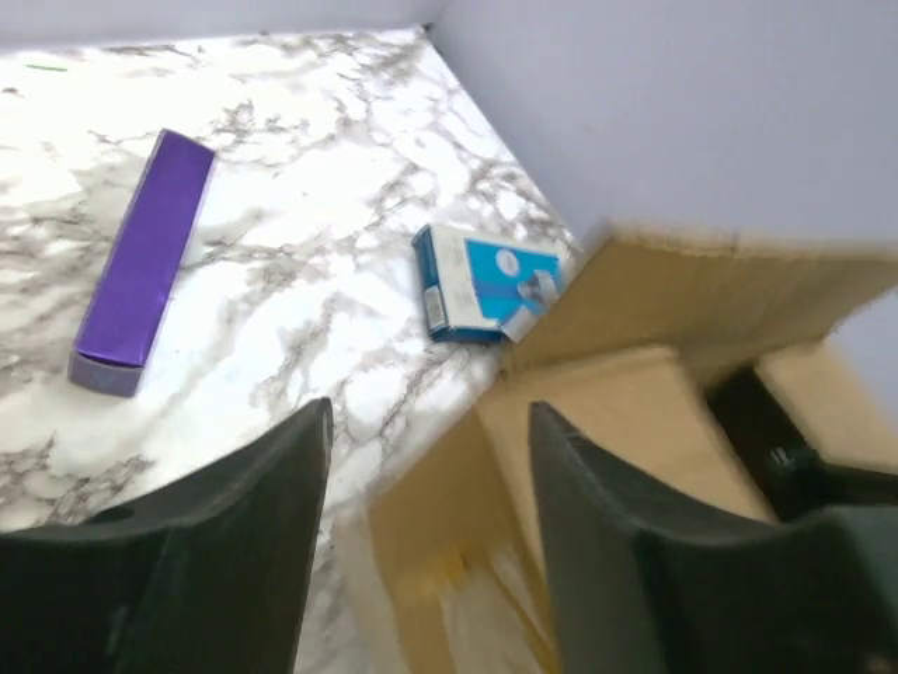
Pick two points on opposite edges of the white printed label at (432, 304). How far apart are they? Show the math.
Real span ≈ 3.9 cm
Edges: (429, 288), (438, 327)
Span in the image = sqrt((438 - 429)^2 + (327 - 288)^2) = 40 px
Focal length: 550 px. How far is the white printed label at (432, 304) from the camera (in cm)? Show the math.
Distance = focal length * real span / span in the image = 550 * 3.9 / 40 = 53.6 cm
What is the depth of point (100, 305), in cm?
32.5
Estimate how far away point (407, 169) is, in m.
0.599
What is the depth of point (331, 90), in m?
0.586
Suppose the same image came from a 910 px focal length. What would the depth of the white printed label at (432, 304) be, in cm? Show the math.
Distance = focal length * real span / span in the image = 910 * 3.9 / 40 = 88.7 cm
